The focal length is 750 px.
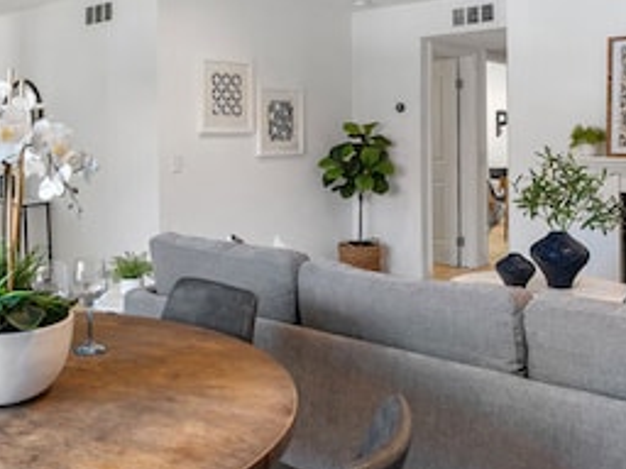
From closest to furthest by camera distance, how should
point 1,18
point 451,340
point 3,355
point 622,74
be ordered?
point 3,355, point 451,340, point 622,74, point 1,18

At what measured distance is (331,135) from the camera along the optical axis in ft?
22.1

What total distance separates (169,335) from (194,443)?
28.1 inches

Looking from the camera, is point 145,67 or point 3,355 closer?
point 3,355

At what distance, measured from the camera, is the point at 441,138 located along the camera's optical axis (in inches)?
295

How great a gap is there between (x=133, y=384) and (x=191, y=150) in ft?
13.3

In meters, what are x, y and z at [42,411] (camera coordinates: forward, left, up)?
(1.36, 0.50, -0.33)

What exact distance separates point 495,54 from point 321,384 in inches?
261

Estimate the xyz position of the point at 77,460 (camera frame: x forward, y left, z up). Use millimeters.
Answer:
(1172, 374, -355)

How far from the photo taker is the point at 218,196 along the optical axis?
18.8 feet

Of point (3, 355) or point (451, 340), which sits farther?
point (451, 340)

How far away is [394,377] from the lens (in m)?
2.41

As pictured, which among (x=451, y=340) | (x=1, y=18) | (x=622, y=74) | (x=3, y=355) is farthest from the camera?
(x=1, y=18)

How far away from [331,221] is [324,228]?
12 cm

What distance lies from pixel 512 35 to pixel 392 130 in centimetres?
153

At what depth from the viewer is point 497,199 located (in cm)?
1027

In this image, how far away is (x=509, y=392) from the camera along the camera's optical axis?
87.4 inches

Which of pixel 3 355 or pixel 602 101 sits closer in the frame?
pixel 3 355

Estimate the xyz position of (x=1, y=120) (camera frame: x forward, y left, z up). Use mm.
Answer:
(1324, 586, 213)

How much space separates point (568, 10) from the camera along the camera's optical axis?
5.22 m

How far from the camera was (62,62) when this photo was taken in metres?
5.97

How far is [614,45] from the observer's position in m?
5.07

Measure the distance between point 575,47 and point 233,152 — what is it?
96.9 inches
